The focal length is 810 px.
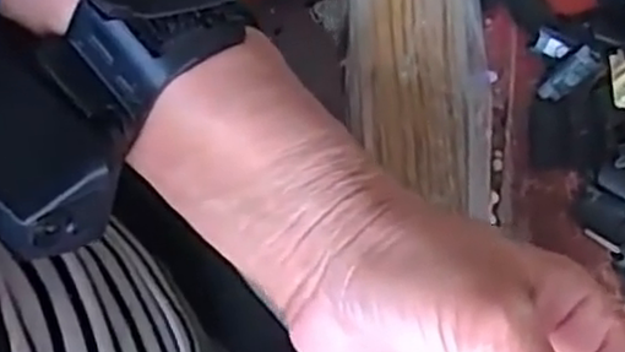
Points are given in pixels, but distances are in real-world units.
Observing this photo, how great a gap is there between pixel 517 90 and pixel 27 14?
6.32 inches

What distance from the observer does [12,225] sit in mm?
210

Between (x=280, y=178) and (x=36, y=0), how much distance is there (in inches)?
3.44

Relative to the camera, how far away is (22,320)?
267 millimetres

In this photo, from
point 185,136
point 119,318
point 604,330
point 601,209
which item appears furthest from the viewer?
point 119,318

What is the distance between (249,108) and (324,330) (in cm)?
6.3

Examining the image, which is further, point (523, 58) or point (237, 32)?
point (523, 58)

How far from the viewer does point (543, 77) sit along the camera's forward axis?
0.931ft

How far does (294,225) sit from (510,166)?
9.9 centimetres

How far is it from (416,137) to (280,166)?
71 mm

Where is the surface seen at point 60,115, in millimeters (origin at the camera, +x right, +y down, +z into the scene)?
(-65, -16, 225)

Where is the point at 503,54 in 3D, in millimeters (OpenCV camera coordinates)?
(70, -44, 287)

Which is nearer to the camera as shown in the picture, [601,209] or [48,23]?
[48,23]

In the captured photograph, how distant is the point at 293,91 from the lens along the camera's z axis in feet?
0.749

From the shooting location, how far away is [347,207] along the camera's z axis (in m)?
0.212

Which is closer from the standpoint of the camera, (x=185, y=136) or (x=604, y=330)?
(x=604, y=330)

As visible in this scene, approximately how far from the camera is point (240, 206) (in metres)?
0.226

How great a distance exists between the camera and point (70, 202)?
0.214m

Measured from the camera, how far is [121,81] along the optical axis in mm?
233

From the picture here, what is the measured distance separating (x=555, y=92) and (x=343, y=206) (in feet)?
0.364

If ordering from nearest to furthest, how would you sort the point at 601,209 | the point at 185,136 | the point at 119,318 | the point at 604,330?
the point at 604,330, the point at 185,136, the point at 601,209, the point at 119,318

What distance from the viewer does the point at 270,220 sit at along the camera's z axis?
0.222 m

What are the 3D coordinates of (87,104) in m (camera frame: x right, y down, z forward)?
(-0.060, -0.020, 0.229)
